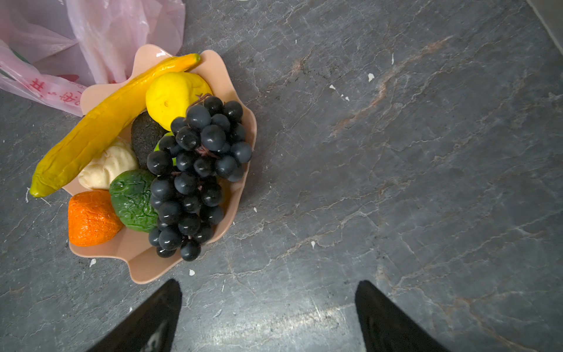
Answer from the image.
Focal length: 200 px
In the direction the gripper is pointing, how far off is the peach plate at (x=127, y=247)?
About 109 millimeters.
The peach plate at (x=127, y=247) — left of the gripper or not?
Yes.
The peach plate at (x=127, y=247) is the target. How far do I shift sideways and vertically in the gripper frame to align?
161 millimeters to the left; 84 millimeters down.
